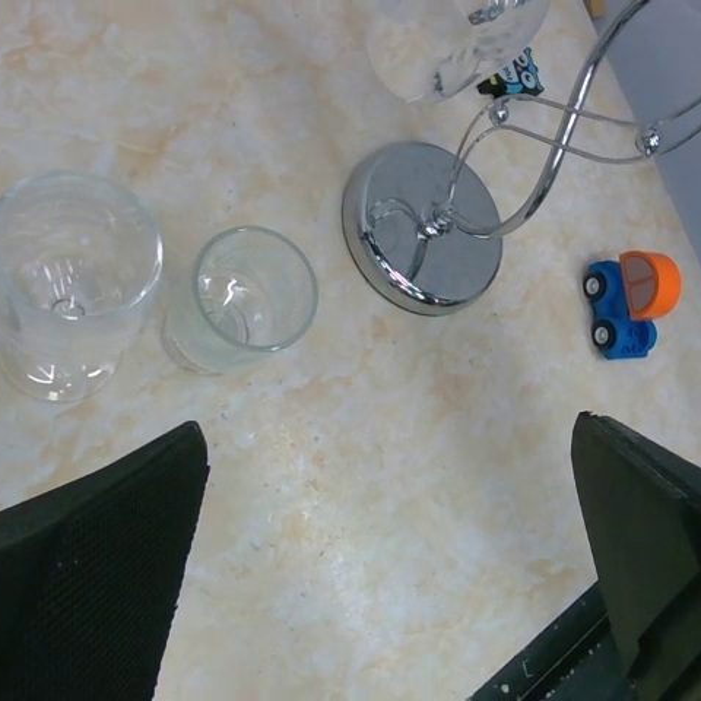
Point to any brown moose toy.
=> I can't spot any brown moose toy.
Measure the sideways offset of the tumbler at (256, 292) from the jaws.
=> It's 7.7 centimeters left.
